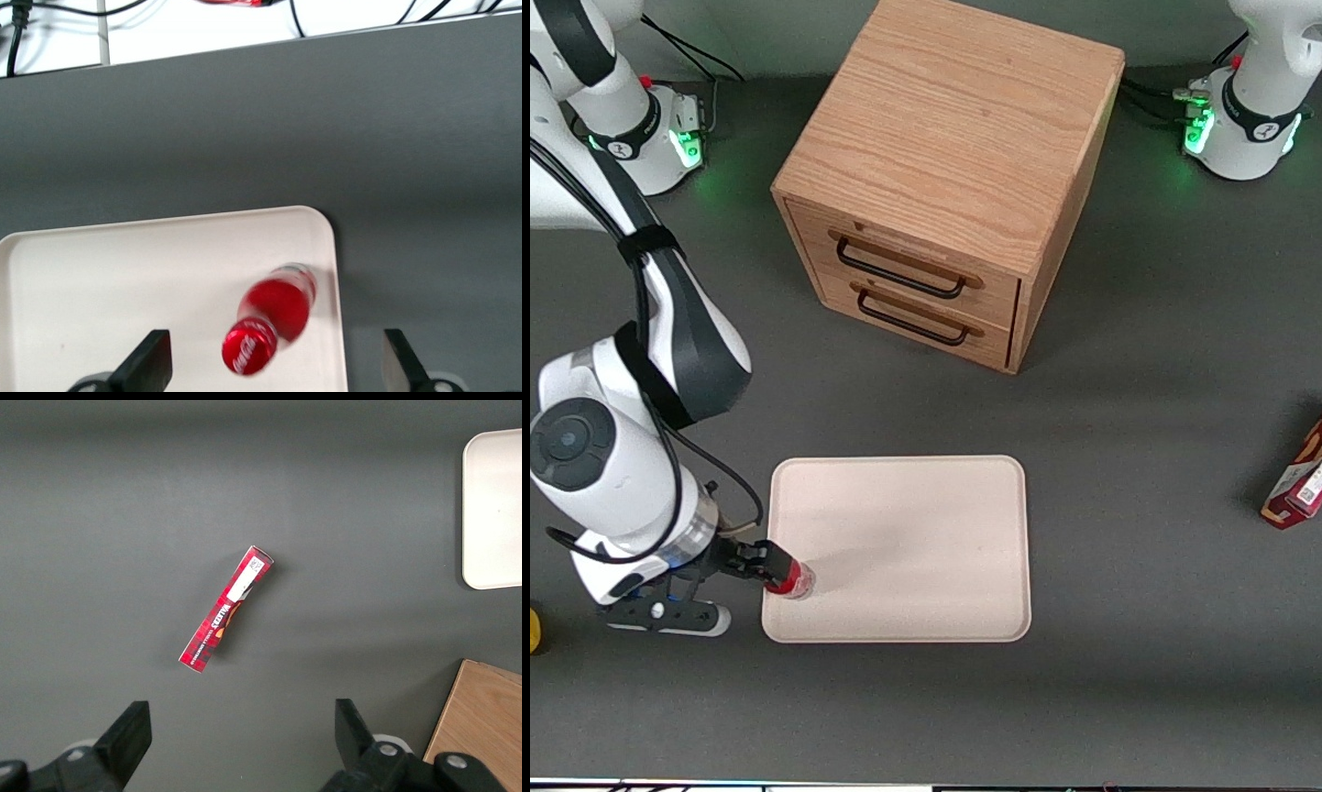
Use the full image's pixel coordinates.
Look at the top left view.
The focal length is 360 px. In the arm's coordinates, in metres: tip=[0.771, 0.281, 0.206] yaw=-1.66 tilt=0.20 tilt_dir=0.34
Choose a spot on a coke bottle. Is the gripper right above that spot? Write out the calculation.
Coke bottle: pixel (274, 315)
Spot straight below the gripper: (294, 295)
Offset right in the image ≈ -0.010 m
Offset up in the image ≈ -0.008 m
Image right, in the arm's axes = (cos(yaw), sin(yaw)) = (cos(-1.66), sin(-1.66)) = (-0.089, -0.996)
Image up, in the arm's axes = (-sin(yaw), cos(yaw)) = (0.996, -0.089)
Move = offset right × image right + offset up × image up = -0.010 × (-0.089, -0.996) + (-0.008) × (0.996, -0.089) = (-0.007, 0.011) m
New position = tip + move = (0.771, 0.281) + (-0.007, 0.011) = (0.764, 0.292) m
Distance to move = √((-0.007)² + 0.011²) = 0.013 m
Lined up (within 0.02 m)? 0.013 < 0.02, so yes
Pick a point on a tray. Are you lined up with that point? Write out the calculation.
Tray: pixel (106, 297)
Spot straight below the gripper: (294, 295)
Offset right in the image ≈ -0.216 m
Offset up in the image ≈ -0.023 m
Image right, in the arm's axes = (cos(yaw), sin(yaw)) = (cos(-1.66), sin(-1.66)) = (-0.089, -0.996)
Image up, in the arm's axes = (-sin(yaw), cos(yaw)) = (0.996, -0.089)
Move = offset right × image right + offset up × image up = -0.216 × (-0.089, -0.996) + (-0.023) × (0.996, -0.089) = (-0.004, 0.217) m
New position = tip + move = (0.771, 0.281) + (-0.004, 0.217) = (0.767, 0.498) m
Distance to move = √((-0.004)² + 0.217²) = 0.217 m
Lined up (within 0.02 m)? 0.217 ≥ 0.02, so no
